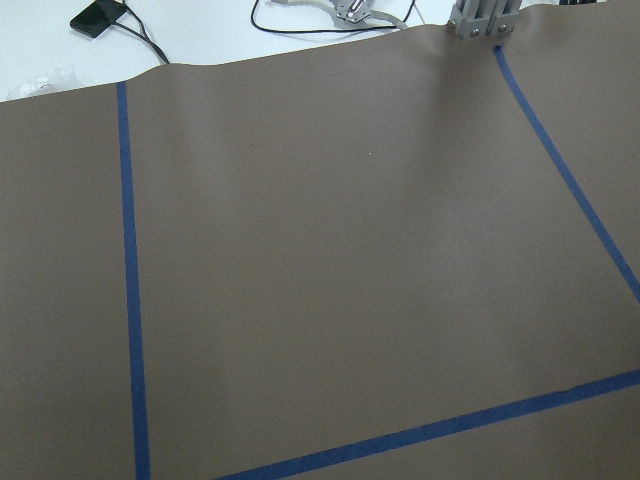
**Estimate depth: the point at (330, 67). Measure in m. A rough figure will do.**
Approx. 0.50 m

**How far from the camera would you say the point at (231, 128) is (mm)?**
Approx. 460 mm

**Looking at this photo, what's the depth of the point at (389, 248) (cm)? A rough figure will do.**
Approx. 40 cm

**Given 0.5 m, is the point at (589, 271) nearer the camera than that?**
Yes

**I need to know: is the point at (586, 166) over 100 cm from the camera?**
No

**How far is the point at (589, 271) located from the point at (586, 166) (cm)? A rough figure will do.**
Approx. 11 cm

